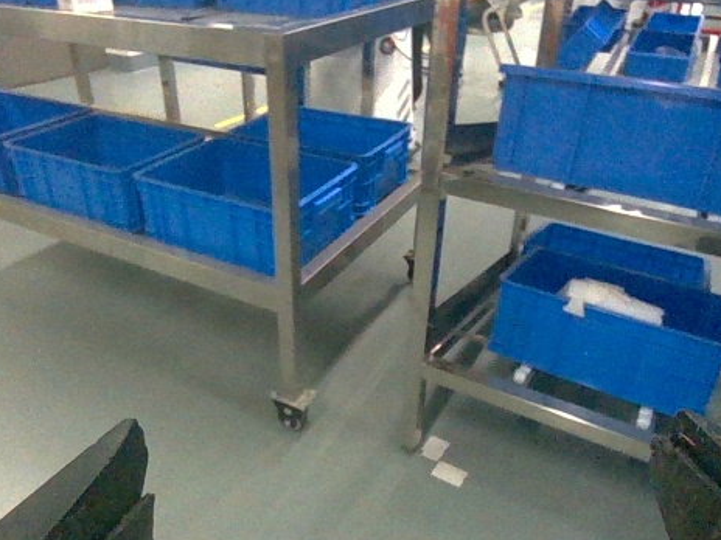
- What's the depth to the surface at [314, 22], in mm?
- Approx. 1154 mm
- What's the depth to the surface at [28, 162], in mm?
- Approx. 1602 mm
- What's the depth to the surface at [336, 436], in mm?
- Approx. 1477 mm
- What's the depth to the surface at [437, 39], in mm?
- Approx. 991 mm
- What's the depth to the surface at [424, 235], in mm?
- Approx. 1159 mm
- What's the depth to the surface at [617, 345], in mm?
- Approx. 1189 mm
